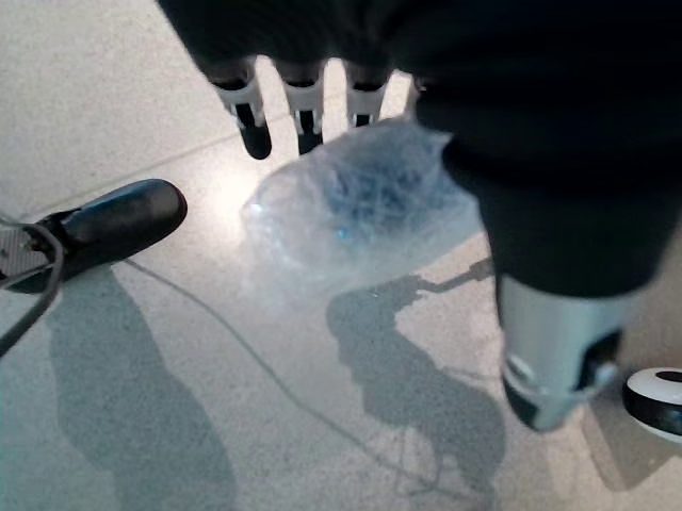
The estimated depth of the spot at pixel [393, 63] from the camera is 71mm.
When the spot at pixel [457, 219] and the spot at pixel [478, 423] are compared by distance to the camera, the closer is the spot at pixel [457, 219].
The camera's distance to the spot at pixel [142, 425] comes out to 386mm.
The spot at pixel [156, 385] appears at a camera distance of 392mm.
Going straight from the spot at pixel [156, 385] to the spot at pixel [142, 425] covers 45mm.
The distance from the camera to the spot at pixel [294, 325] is 422mm.
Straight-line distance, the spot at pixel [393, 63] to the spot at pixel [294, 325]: 376mm.
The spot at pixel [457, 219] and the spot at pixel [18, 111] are 563mm apart.
